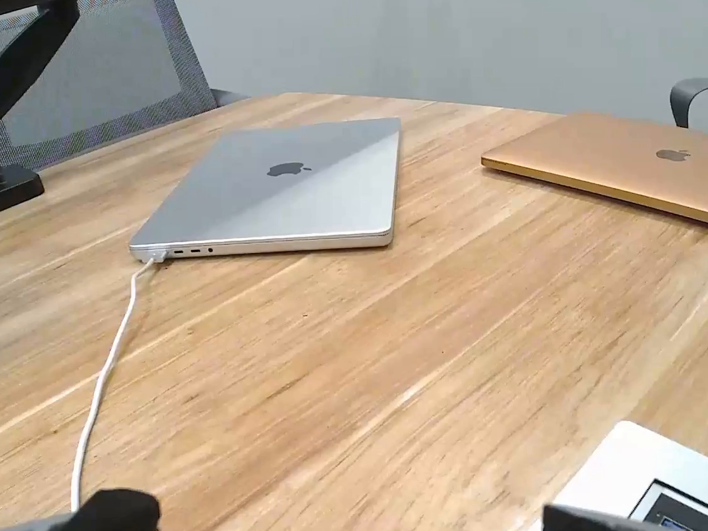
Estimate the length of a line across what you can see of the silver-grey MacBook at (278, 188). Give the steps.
Physical size ~ 21.9 cm
Edges: (169, 195), (395, 181)
Size in the image = sqrt((395 - 169)**2 + (195 - 181)**2) = 226 px
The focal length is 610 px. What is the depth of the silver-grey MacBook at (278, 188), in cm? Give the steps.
Distance from the camera = focal length * physical size / size in the image = 610 * 21.9 / 226 = 59.1 cm
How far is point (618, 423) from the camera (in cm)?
30.3
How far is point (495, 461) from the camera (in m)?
0.293
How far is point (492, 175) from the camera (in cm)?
58.4
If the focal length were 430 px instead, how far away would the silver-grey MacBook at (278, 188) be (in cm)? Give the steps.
Distance from the camera = focal length * physical size / size in the image = 430 * 21.9 / 226 = 41.7 cm
